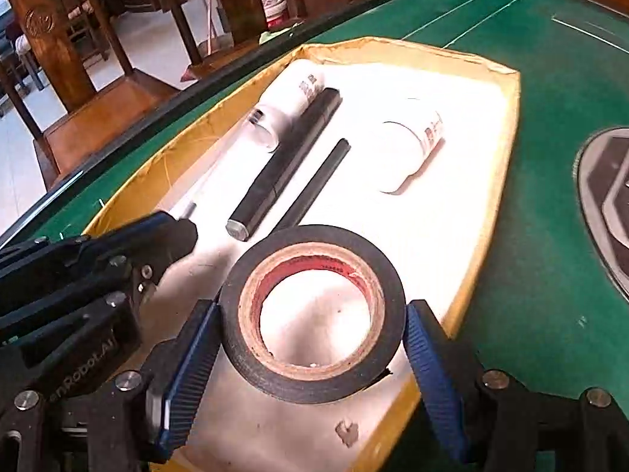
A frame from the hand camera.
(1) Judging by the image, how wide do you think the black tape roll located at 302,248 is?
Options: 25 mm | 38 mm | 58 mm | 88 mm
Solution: 58 mm
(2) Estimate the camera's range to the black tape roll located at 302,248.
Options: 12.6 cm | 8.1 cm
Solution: 12.6 cm
